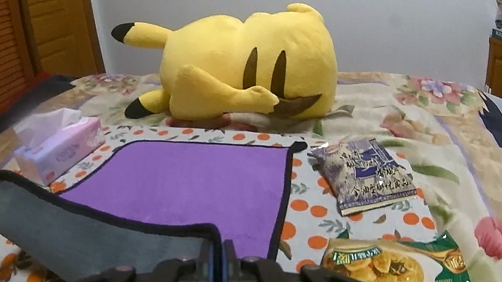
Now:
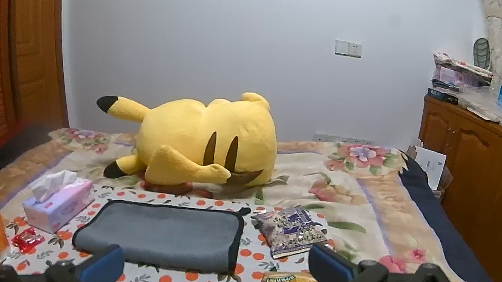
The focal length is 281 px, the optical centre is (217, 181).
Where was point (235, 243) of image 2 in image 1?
[285, 191]
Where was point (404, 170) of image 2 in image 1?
[485, 110]
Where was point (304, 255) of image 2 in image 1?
[386, 211]
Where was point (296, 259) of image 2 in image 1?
[375, 217]
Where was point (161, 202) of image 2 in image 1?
[186, 138]
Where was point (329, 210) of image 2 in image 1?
[410, 150]
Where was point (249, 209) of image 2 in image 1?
[304, 144]
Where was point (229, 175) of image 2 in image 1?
[276, 100]
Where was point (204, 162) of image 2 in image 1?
[243, 86]
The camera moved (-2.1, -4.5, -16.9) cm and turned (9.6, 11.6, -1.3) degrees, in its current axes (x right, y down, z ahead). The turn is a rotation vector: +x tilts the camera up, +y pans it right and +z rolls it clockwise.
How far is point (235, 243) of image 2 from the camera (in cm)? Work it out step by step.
Same point in image 1: (285, 191)
Lens distortion: small
Corrected for the turn = (285, 191) rotated by (-9.6, -11.6, 1.3) degrees = (227, 239)
Shift in x = 227 − 235 = -8 px, too small to triangulate
Estimated depth ≈ 49.0 cm
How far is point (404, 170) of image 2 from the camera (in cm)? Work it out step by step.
Same point in image 1: (485, 110)
Lens distortion: too large to triangulate
Estimated depth ≈ 81.7 cm
